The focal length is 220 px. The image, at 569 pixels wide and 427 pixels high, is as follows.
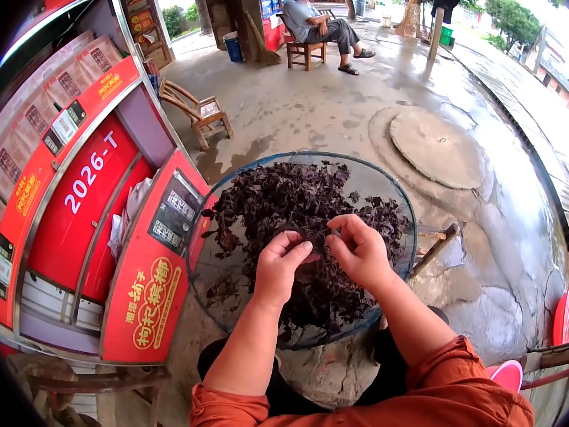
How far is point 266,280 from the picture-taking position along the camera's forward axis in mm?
322

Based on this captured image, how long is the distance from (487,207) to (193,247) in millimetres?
1795

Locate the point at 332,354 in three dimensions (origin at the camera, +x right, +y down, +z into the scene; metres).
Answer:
(0.182, 0.581, 0.748)

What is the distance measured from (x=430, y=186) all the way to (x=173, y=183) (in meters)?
1.375

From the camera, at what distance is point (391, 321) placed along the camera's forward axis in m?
0.308

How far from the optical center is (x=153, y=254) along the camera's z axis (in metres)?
0.729

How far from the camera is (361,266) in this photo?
30.7 centimetres

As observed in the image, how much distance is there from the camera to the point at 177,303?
85.4 cm

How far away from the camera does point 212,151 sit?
4.617 ft

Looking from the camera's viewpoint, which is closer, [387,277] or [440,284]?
[387,277]

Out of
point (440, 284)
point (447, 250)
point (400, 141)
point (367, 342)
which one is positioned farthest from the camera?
point (400, 141)

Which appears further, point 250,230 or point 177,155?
point 177,155

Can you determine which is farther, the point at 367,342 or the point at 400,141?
the point at 400,141

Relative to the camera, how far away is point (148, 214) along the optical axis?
2.351 ft

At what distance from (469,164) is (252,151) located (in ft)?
5.004

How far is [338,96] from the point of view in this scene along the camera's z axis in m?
1.675

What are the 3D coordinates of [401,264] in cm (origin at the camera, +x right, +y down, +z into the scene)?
(31.2, 14.1, 52.0)

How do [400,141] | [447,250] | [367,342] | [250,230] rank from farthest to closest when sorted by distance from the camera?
[400,141]
[447,250]
[367,342]
[250,230]

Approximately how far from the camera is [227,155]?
4.439 feet

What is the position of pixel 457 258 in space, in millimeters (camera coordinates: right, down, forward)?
(923, 251, 892)

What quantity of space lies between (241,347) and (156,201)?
0.675m

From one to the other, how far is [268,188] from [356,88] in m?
1.766

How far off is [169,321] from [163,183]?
0.599 meters
